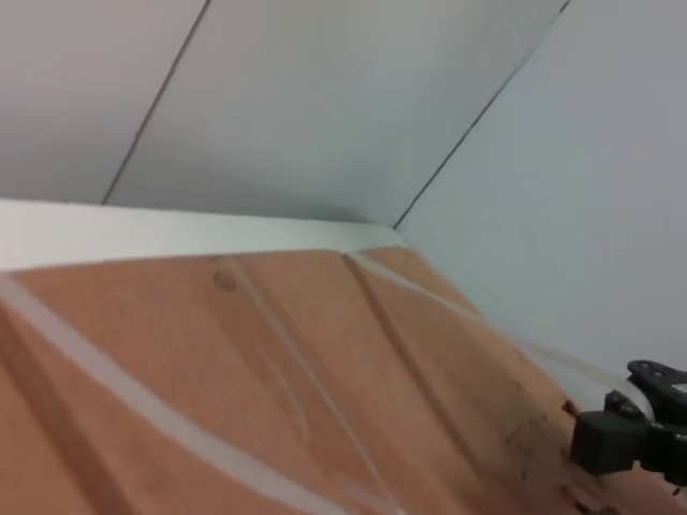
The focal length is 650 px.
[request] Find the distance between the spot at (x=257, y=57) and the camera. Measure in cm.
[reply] 61.6
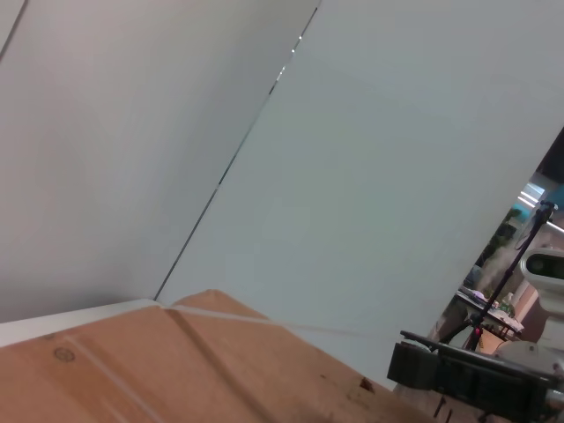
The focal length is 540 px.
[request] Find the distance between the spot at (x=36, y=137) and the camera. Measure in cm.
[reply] 60.4
